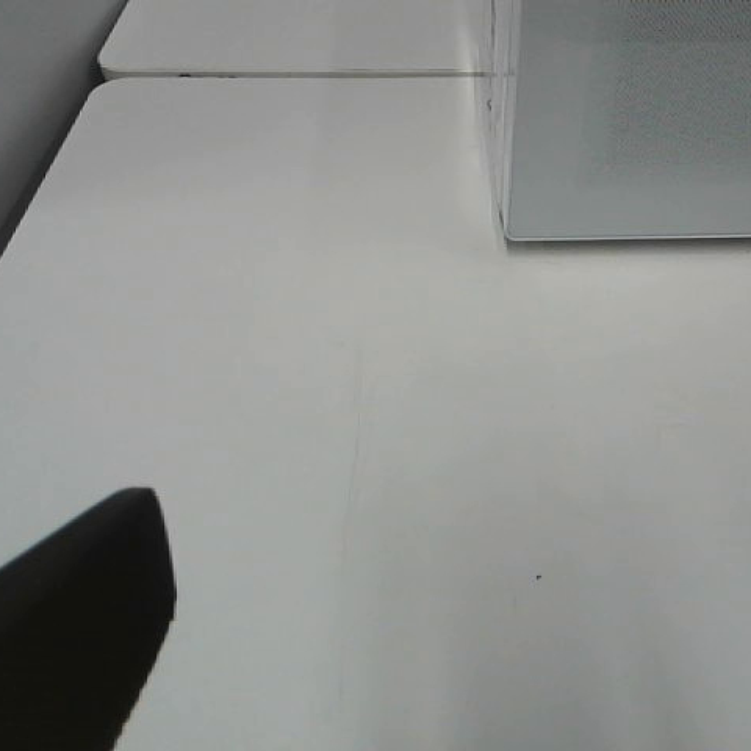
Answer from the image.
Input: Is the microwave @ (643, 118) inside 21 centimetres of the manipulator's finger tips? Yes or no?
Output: No
